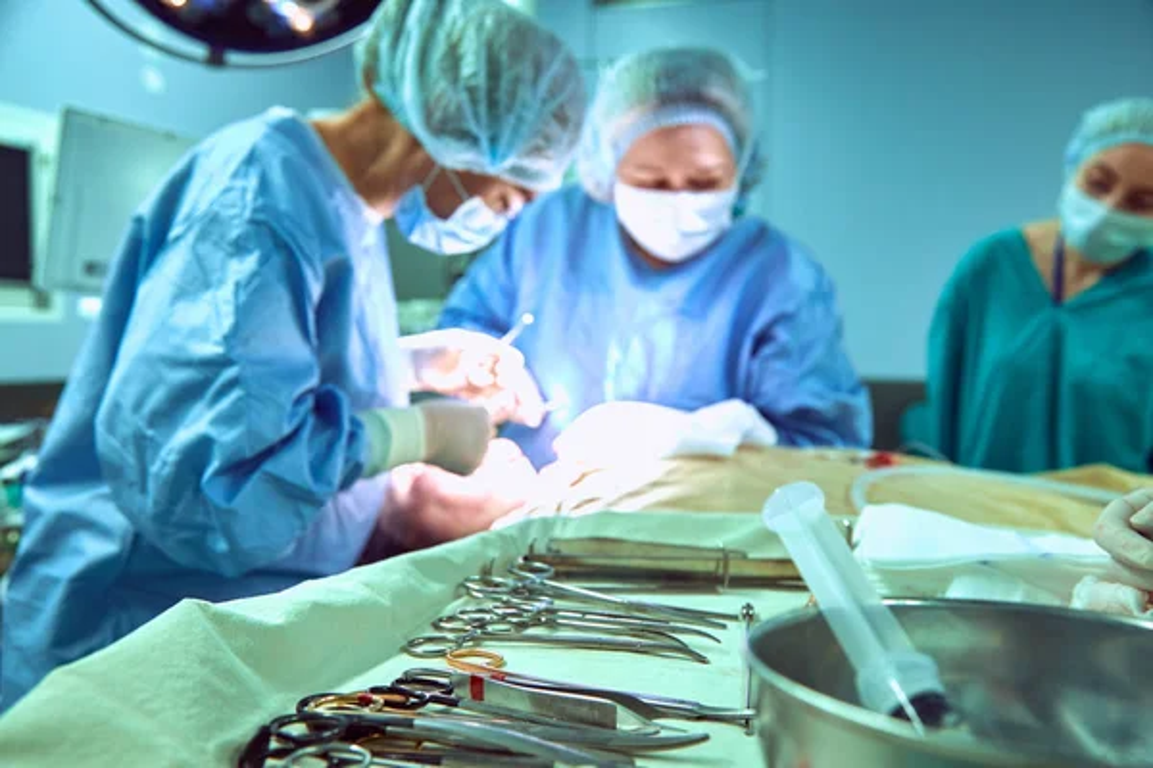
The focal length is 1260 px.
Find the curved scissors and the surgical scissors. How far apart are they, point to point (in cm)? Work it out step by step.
Curved scissors: pixel (544, 640), depth ≈ 72.8 cm
Surgical scissors: pixel (523, 719), depth ≈ 59.4 cm
Offset across the image ≈ 1.2 cm
Depth offset = 72.8 - 59.4 = 13.4 cm
Straight-line distance = √(offset across the image² + depth offset²) = √(1.2² + 13.4²) = 13.5 cm
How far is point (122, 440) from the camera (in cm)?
97.1
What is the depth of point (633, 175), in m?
1.527
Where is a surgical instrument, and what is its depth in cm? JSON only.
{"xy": [623, 697], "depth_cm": 62.6}
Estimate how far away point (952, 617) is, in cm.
57.0
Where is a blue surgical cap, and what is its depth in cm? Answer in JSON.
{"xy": [667, 106], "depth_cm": 147.9}
